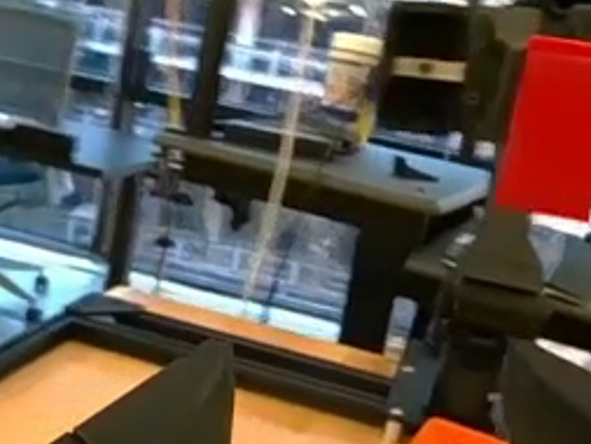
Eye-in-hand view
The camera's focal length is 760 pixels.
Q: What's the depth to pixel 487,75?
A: About 0.351 meters from the camera.
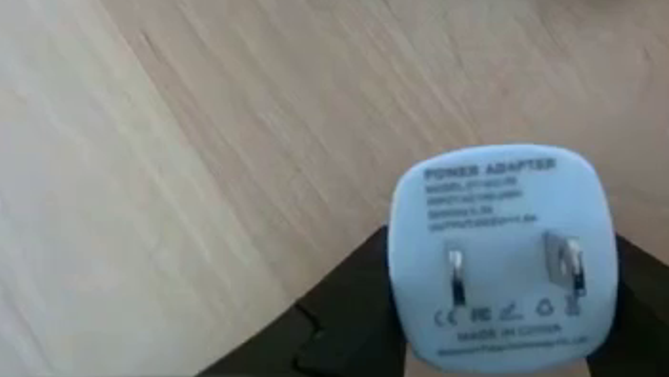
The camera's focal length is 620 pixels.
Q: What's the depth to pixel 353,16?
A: About 0.120 meters from the camera.
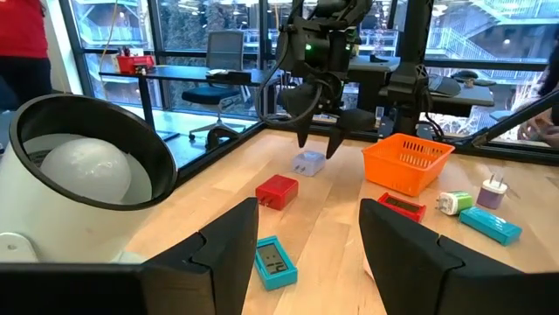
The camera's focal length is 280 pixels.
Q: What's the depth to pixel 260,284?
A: About 0.288 meters from the camera.
